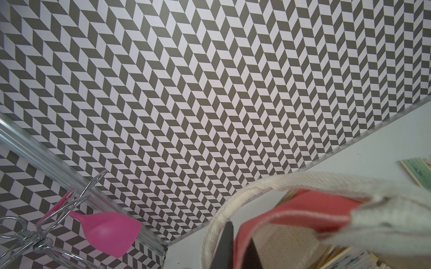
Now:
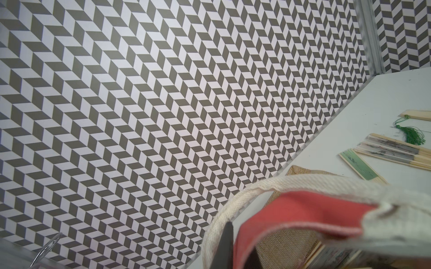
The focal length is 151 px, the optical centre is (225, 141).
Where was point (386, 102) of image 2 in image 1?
out of view
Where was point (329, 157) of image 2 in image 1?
[383, 163]
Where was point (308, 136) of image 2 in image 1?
[358, 133]
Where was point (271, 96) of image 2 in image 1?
[330, 76]
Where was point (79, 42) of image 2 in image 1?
out of view
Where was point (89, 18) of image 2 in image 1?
out of view
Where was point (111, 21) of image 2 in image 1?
out of view
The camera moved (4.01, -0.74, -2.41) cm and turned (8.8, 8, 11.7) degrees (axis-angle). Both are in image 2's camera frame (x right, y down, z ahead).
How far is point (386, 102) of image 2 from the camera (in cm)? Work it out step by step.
In image 1: out of view, so can't triangulate
Estimated depth ≈ 45.9 cm
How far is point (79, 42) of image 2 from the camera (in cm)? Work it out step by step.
In image 1: out of view, so can't triangulate
Estimated depth ≈ 30.3 cm
